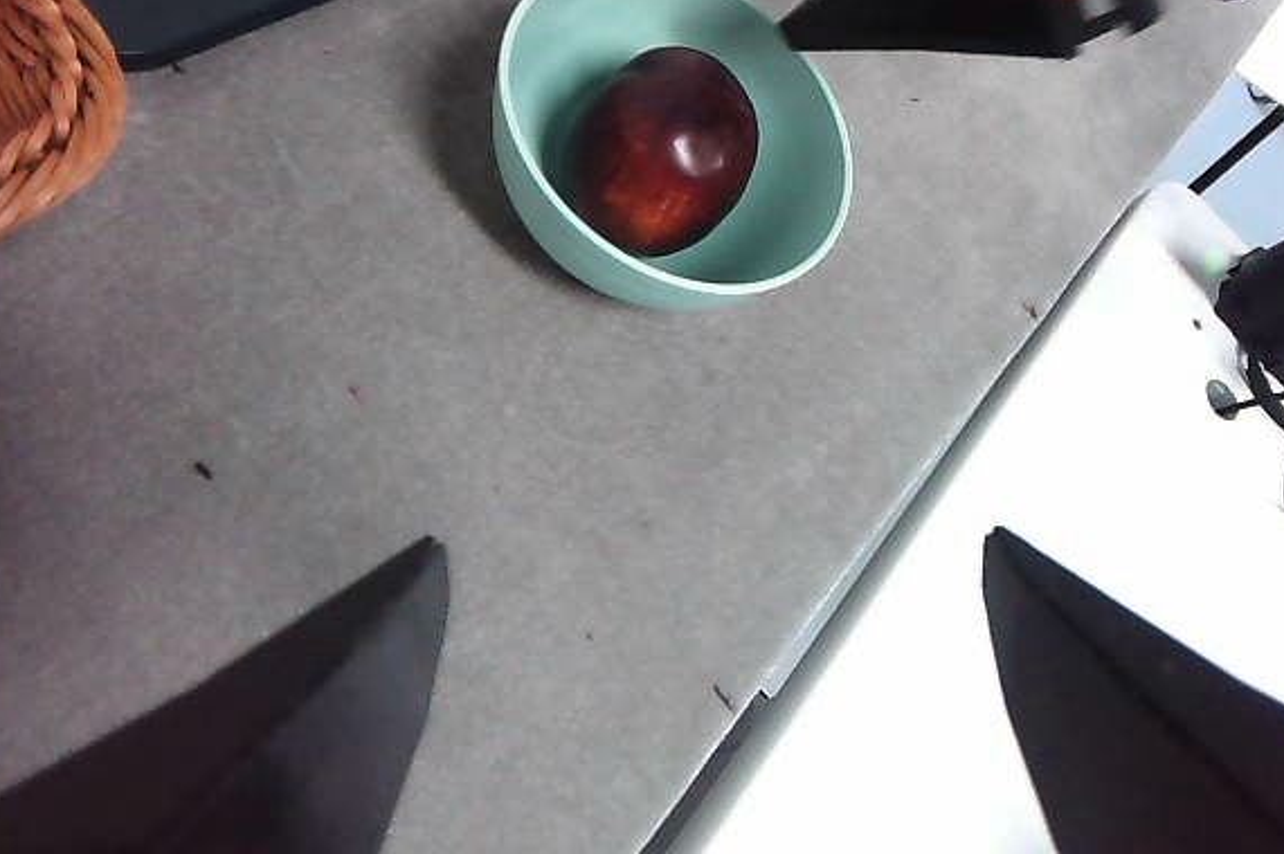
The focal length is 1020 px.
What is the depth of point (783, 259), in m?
0.327
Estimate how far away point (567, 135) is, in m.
0.343
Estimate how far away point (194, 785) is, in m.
0.074
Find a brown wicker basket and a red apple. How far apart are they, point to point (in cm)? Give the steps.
Brown wicker basket: at (55, 91), depth ~ 22.4 cm
Red apple: at (664, 147), depth ~ 31.1 cm
Gap across the image ~ 12.8 cm
Depth gap = 31.1 - 22.4 = 8.7 cm
Distance = sqrt(gap across the image**2 + depth gap**2) = sqrt(12.8**2 + 8.7**2) = 15.5 cm
